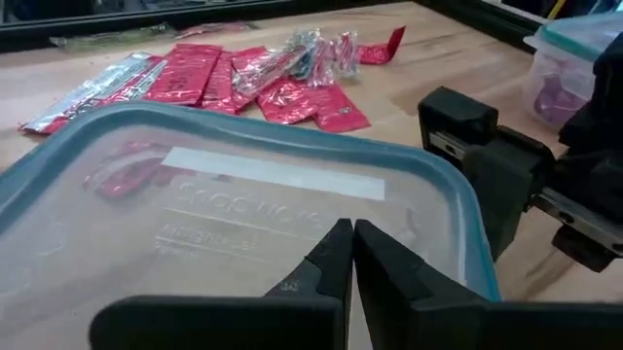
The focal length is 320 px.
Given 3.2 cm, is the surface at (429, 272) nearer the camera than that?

no

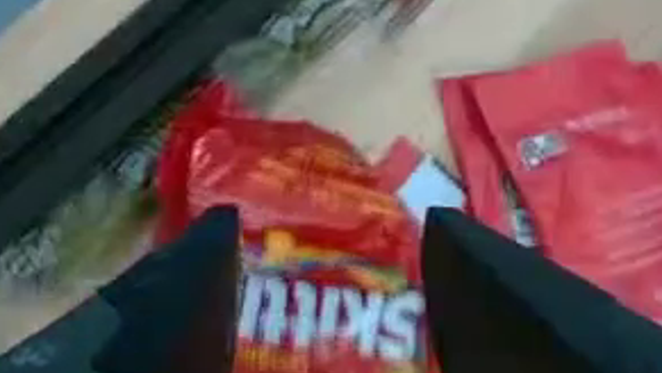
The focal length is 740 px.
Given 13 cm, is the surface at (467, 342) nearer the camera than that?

yes

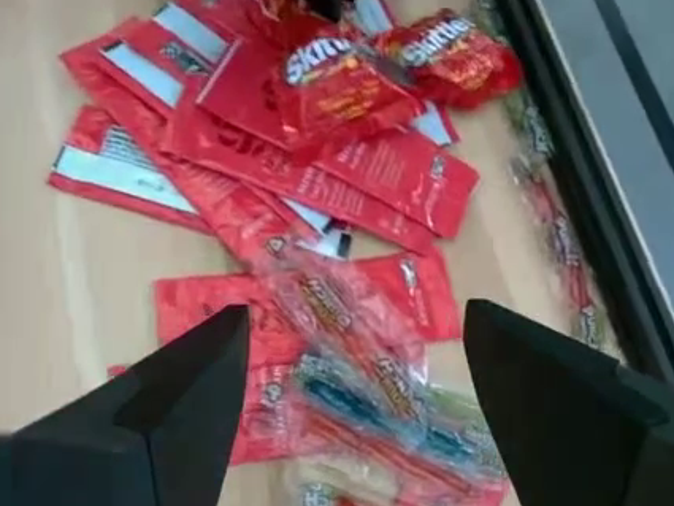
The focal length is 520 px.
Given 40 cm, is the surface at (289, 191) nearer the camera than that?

yes

